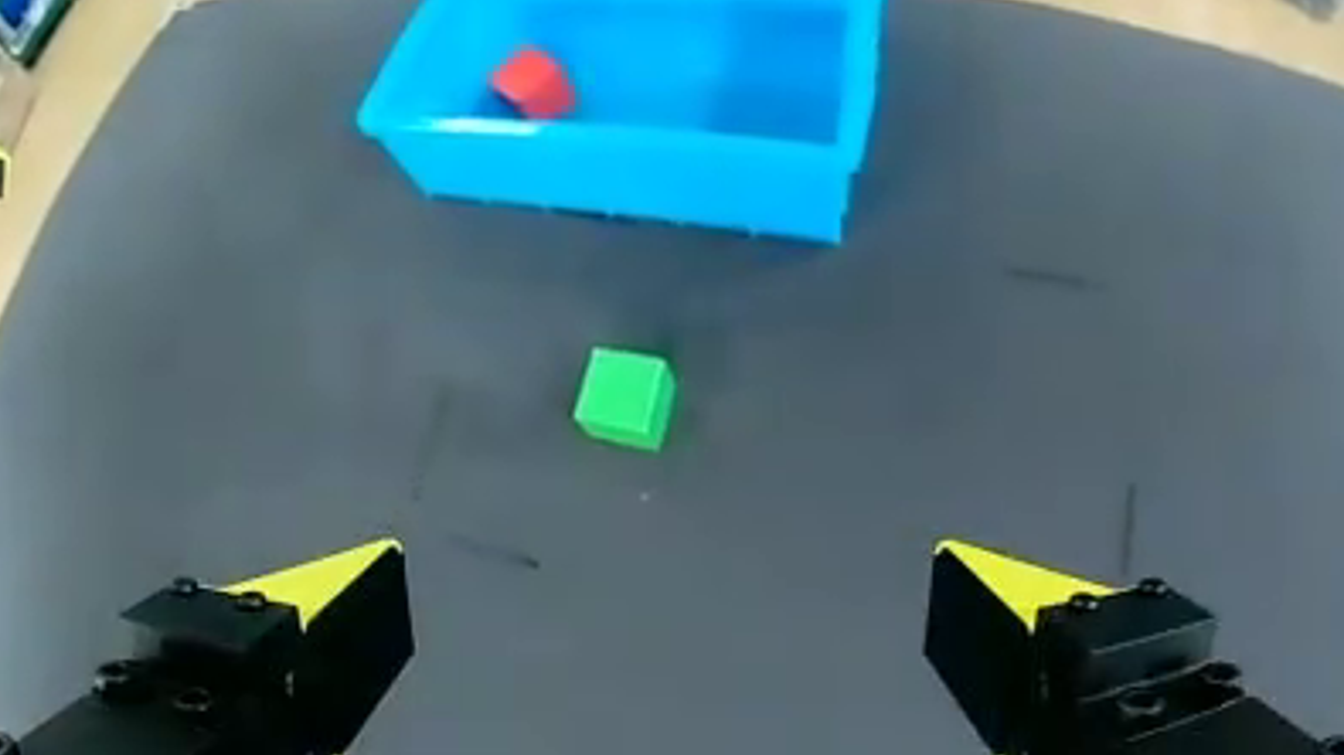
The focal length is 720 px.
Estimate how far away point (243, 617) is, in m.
0.06
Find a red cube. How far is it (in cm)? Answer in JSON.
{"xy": [532, 76], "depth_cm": 34.7}
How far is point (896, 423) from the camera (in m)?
0.28
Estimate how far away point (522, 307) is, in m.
0.33
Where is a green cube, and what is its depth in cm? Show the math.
Pixel: (631, 389)
Opposite edges: (614, 444), (637, 354)
Size in pixels = √((637 − 614)² + (444 − 354)²) = 93 px
Real size ≈ 3.6 cm
Depth = focal length × real size ÷ size in pixels = 720 × 3.6 ÷ 93 = 27.9 cm
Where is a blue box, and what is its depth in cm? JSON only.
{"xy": [712, 22], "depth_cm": 38.3}
